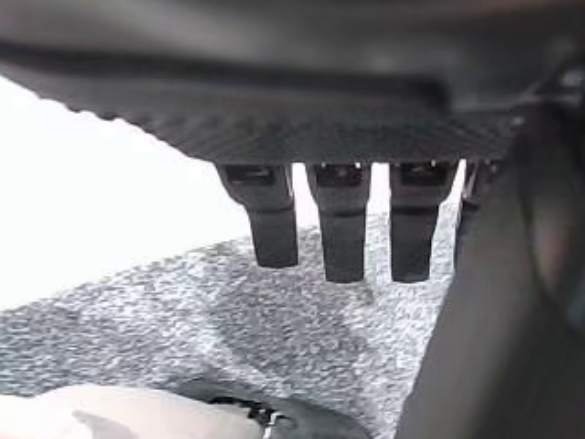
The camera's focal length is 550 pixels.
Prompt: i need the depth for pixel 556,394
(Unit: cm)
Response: 5.6

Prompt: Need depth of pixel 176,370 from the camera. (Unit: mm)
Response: 475

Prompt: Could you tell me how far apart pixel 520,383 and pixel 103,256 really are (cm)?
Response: 48.2

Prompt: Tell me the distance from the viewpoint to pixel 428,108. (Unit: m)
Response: 0.064

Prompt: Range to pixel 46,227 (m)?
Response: 0.508

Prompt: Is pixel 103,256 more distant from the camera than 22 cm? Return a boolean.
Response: true

